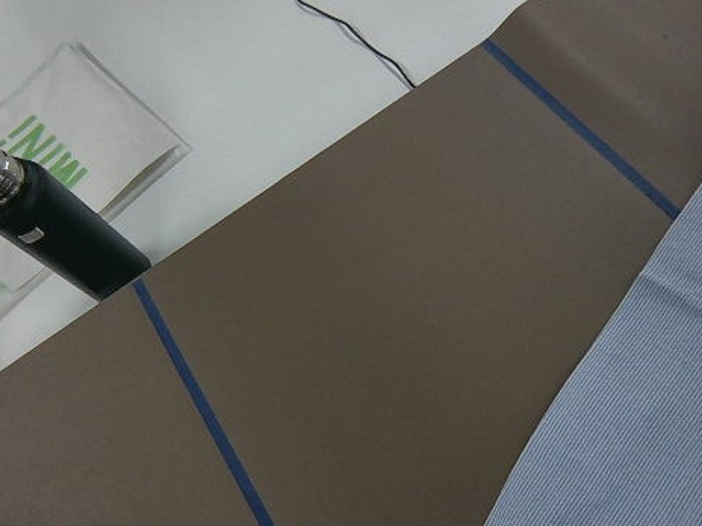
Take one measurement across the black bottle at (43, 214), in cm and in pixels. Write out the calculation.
True span ~ 6.5 cm
Edges: (18, 246), (65, 189)
Span in pixels = sqrt((65 - 18)**2 + (246 - 189)**2) = 74 px
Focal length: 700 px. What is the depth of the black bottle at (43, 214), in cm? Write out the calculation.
Distance = focal length * true span / span in pixels = 700 * 6.5 / 74 = 61.5 cm
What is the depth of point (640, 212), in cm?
57.1
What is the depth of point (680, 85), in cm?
61.2
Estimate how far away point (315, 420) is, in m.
0.557
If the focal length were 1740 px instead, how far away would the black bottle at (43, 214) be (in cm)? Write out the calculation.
Distance = focal length * true span / span in pixels = 1740 * 6.5 / 74 = 152.8 cm
